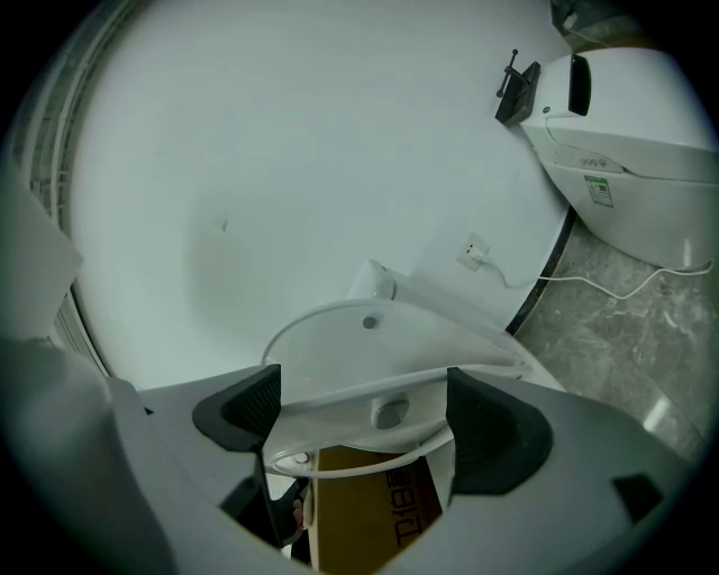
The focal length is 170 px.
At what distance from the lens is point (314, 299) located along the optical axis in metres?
0.41

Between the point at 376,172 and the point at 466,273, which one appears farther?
the point at 466,273

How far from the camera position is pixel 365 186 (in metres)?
0.33

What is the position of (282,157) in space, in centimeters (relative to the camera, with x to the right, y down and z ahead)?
(-16.4, -27.4, 28.7)

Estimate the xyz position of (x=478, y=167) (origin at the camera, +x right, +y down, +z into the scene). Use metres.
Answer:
(0.291, -0.298, 0.318)

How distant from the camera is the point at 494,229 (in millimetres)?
382

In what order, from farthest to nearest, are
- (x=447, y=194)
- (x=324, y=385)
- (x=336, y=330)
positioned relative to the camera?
(x=447, y=194) > (x=324, y=385) > (x=336, y=330)

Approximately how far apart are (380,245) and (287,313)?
295mm

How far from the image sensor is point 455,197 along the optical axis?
34.7 centimetres

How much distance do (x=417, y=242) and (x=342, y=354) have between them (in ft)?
1.02

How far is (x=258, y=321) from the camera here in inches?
16.93

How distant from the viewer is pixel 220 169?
0.901 feet

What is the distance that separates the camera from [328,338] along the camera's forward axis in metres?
0.19

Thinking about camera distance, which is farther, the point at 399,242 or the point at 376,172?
the point at 399,242

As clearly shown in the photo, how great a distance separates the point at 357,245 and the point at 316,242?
0.307 feet

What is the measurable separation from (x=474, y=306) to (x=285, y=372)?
53.1 cm

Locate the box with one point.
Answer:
(371, 511)

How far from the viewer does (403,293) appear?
0.680ft
